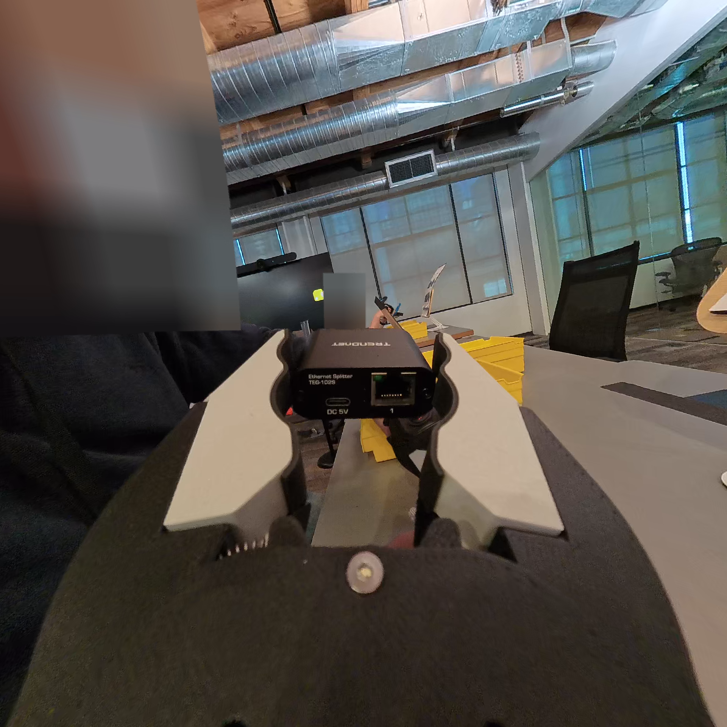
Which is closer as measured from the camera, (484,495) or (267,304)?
(484,495)

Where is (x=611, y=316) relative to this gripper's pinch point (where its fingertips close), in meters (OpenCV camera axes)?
(0.948, -0.166, 1.013)

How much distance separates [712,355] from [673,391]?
2988 millimetres

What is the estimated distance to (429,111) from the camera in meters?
3.001

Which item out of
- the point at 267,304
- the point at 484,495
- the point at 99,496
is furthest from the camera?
the point at 267,304

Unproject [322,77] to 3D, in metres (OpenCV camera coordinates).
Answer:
(-0.324, -2.231, 2.382)

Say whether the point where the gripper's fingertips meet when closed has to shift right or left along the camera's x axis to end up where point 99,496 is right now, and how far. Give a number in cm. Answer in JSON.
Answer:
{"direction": "left", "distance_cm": 21.7}

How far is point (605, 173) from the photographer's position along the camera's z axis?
4.699 meters

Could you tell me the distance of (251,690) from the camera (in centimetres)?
3.8

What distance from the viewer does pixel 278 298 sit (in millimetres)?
3959

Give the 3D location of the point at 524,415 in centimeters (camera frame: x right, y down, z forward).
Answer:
(4.6, 1.5, 8.7)

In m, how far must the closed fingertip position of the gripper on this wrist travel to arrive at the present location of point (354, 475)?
0.422

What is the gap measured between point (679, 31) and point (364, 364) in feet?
13.891

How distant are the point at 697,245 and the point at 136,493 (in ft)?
20.914

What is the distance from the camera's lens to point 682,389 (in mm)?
556

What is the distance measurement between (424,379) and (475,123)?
4887 millimetres

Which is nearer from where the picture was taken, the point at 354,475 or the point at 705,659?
the point at 705,659

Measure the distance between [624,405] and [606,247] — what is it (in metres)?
5.834

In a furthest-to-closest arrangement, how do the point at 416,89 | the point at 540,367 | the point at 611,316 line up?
the point at 416,89
the point at 611,316
the point at 540,367

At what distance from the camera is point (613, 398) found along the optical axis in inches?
23.11

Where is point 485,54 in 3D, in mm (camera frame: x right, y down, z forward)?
(1185, -3009, 2969)

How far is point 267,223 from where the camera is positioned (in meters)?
4.890

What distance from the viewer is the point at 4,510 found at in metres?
0.199

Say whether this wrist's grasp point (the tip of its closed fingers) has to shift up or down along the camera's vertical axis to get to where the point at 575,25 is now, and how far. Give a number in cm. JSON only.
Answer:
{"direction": "up", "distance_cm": 329.0}

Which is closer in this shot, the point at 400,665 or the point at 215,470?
the point at 400,665

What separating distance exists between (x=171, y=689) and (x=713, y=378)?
2.815ft

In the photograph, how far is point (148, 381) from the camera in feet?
1.161
